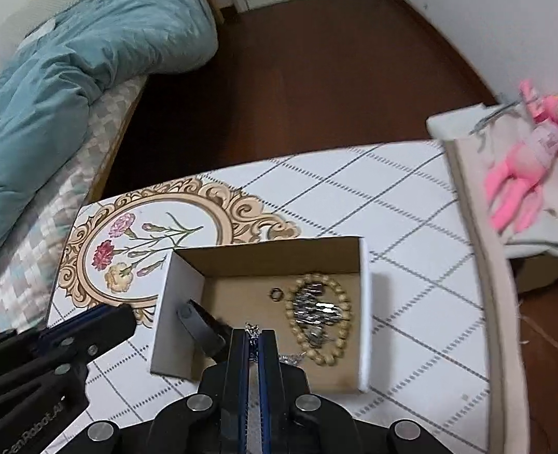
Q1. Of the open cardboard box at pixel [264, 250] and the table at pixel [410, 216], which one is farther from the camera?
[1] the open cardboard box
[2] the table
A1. [2]

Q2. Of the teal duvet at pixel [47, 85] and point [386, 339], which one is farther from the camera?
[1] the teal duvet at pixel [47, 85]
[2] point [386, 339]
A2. [1]

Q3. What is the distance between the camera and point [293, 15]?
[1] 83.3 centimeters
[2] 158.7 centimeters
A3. [2]

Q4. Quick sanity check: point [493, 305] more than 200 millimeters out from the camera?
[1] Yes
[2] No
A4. [1]

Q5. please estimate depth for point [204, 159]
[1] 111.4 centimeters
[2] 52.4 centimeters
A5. [1]

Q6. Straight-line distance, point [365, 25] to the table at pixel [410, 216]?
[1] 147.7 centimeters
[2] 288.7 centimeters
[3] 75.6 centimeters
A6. [1]

